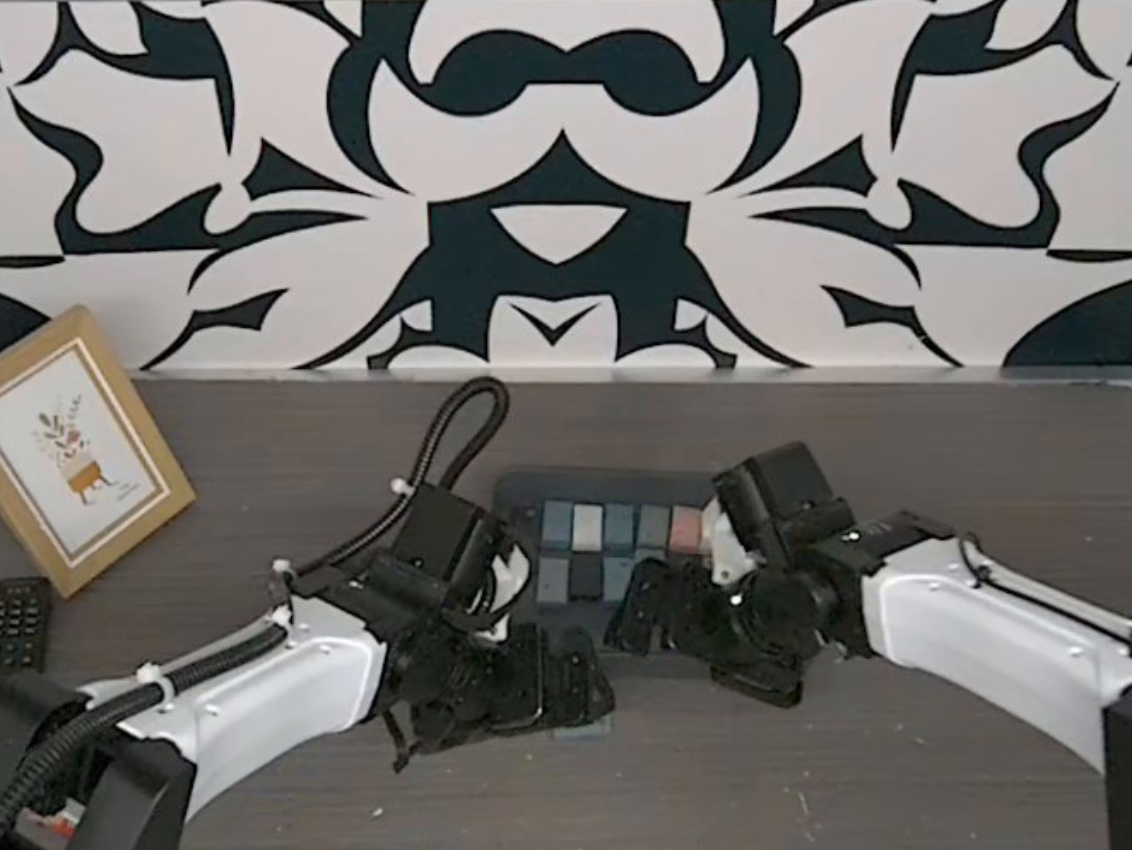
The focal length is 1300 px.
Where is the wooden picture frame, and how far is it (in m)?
(69, 450), 1.052 m
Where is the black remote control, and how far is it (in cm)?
(17, 607), 103.2 cm
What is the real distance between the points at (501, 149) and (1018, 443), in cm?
55.8
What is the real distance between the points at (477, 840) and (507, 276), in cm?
51.2
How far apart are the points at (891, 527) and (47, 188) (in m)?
0.768
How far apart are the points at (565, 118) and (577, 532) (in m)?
0.343
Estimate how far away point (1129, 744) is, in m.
0.516
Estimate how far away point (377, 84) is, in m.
1.038
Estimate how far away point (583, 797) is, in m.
0.959
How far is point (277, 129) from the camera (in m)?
1.072
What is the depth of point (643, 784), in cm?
97.7
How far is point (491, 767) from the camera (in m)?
0.975
